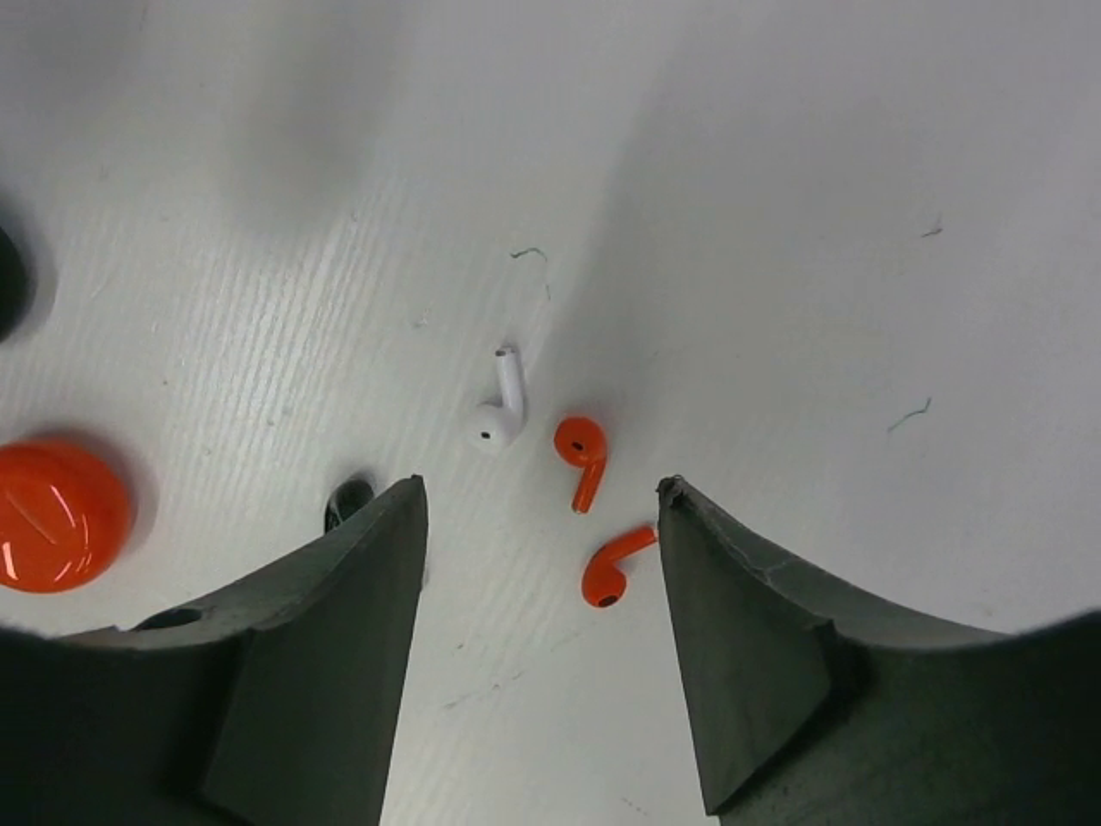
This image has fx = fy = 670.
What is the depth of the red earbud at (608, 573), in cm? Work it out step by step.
True size ≈ 2.9 cm
Edge pixels: (590, 604), (637, 528)
Apparent size = √((637 − 590)² + (604 − 528)²) = 89 px
Distance = focal length × true size / apparent size = 670 × 2.9 / 89 = 21.8 cm
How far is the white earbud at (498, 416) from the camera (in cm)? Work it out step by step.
True size ≈ 3.0 cm
Edge pixels: (485, 451), (519, 363)
Apparent size = √((519 − 485)² + (451 − 363)²) = 94 px
Distance = focal length × true size / apparent size = 670 × 3.0 / 94 = 21.4 cm
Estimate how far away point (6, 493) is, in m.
0.196
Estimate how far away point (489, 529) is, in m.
0.226
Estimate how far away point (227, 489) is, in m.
0.218
